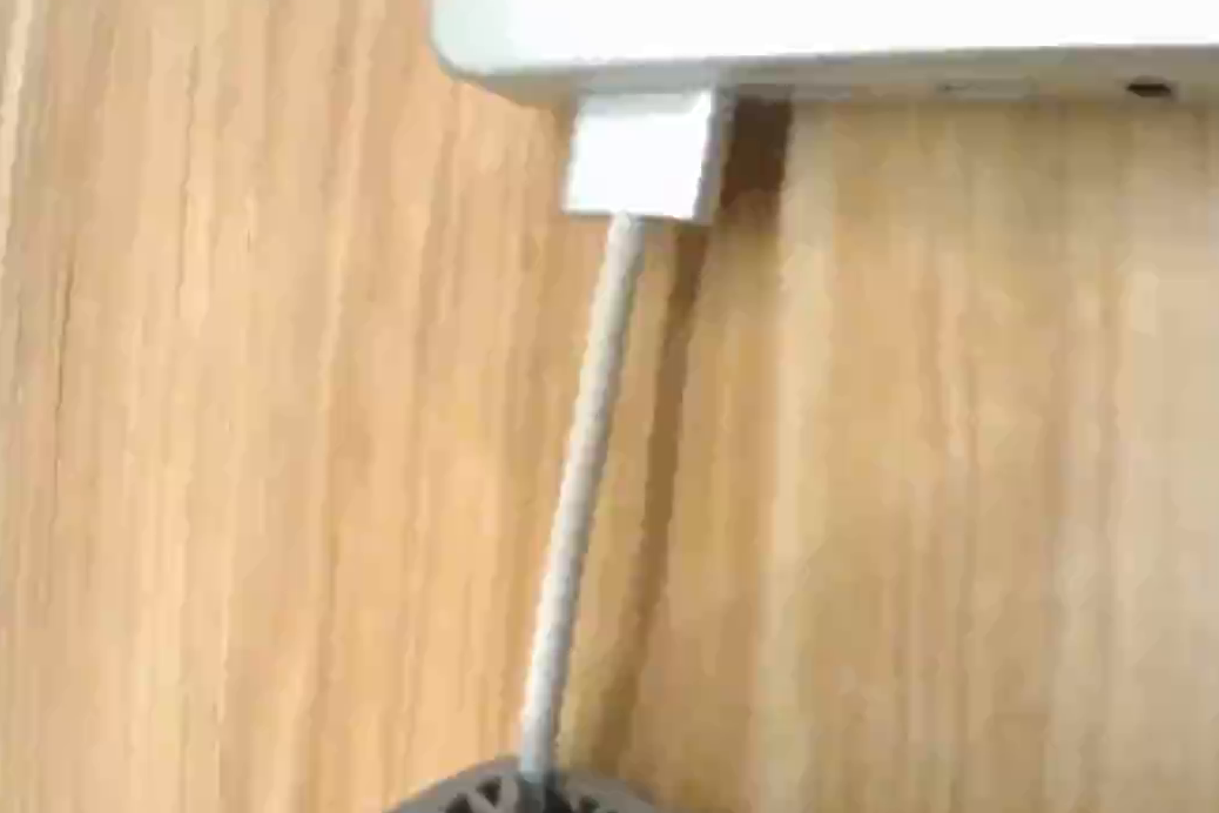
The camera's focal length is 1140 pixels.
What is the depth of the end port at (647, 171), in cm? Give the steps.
True size ≈ 1.2 cm
Opposite edges: (647, 220), (649, 93)
Apparent size = √((649 - 647)² + (220 - 93)²) = 127 px
Depth = focal length × true size / apparent size = 1140 × 1.2 / 127 = 10.8 cm
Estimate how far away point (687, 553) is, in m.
0.12
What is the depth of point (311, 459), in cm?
16.0
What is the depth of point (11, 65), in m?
0.25
